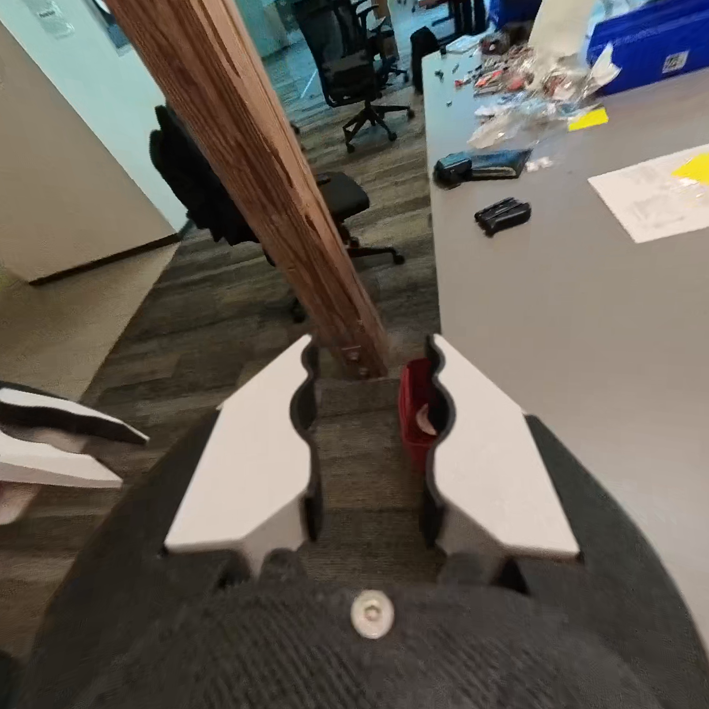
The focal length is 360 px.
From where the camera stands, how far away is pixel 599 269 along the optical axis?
20.79 inches

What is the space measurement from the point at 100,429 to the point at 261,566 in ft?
0.94

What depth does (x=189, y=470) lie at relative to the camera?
0.253 feet

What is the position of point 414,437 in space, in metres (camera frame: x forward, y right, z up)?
(1.119, 0.196, -0.267)

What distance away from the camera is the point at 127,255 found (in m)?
3.50

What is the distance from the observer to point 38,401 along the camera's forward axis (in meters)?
0.28

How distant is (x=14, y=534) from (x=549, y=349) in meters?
2.35

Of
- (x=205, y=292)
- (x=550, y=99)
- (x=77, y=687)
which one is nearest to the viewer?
(x=77, y=687)

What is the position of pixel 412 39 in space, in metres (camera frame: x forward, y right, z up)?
(3.347, 0.549, 2.879)

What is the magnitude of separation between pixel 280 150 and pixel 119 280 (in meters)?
2.96

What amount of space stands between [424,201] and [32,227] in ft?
11.23

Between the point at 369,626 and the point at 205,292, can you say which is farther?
the point at 205,292

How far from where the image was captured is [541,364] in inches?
18.21

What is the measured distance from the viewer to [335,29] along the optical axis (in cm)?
265.3

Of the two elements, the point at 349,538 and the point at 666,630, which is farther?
the point at 349,538

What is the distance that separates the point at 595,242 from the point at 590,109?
527 mm

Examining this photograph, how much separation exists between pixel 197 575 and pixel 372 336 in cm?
129.6

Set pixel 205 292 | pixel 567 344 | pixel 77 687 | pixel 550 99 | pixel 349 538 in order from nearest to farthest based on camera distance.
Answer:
pixel 77 687, pixel 567 344, pixel 550 99, pixel 349 538, pixel 205 292

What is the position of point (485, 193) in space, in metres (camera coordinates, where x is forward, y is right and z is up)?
(0.769, 0.288, 0.348)

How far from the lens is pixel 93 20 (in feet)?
9.27

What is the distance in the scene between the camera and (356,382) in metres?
1.53

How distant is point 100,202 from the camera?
121.94 inches

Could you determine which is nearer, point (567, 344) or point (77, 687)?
point (77, 687)
